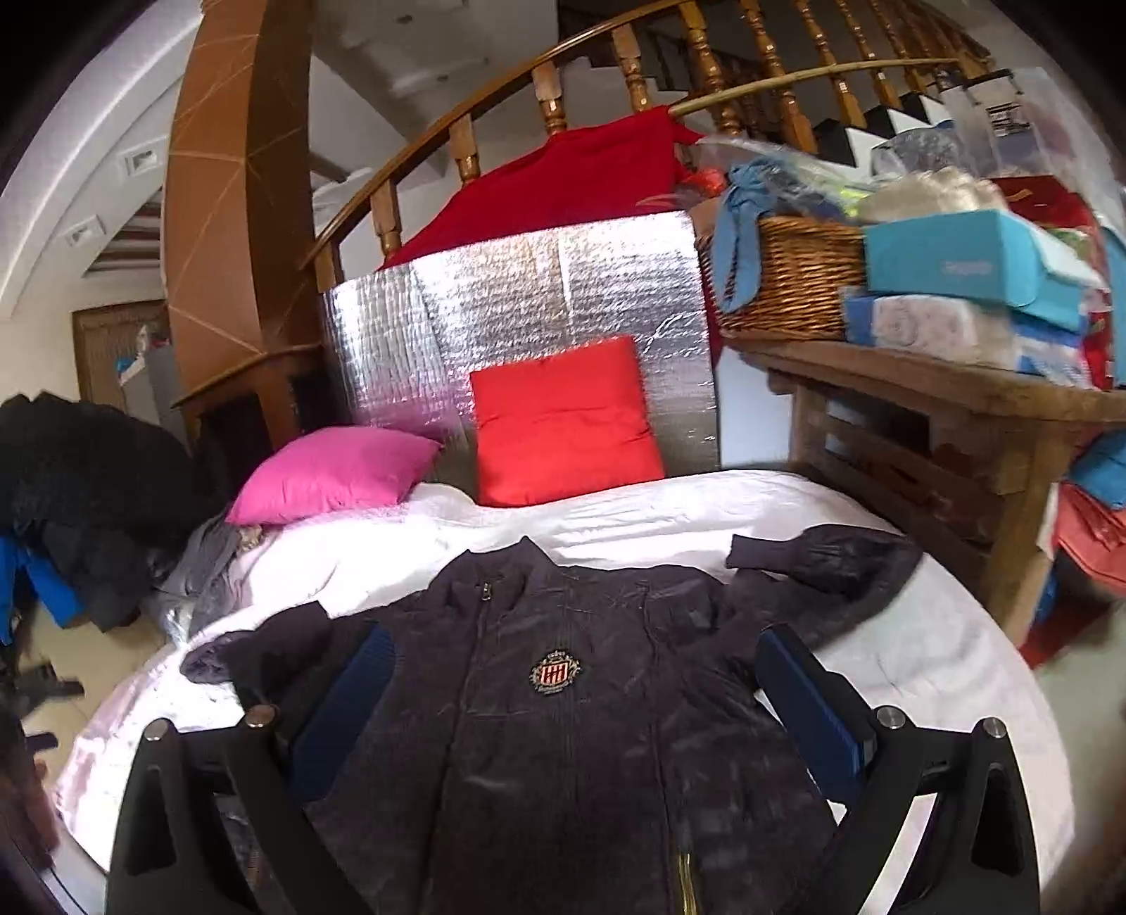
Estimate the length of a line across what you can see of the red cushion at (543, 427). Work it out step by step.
True span ≈ 40.8 cm
Edges: (476, 441), (646, 406)
Apparent span = sqrt((646 - 476)^2 + (441 - 406)^2) = 174 px
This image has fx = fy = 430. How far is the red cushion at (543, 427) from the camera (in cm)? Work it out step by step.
Depth = focal length * true span / apparent span = 430 * 40.8 / 174 = 100.8 cm
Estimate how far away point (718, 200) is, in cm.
63.3
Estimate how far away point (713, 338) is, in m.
1.050
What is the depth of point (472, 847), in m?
0.227
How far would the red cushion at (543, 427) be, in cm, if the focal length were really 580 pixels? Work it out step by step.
Depth = focal length * true span / apparent span = 580 * 40.8 / 174 = 136.0 cm
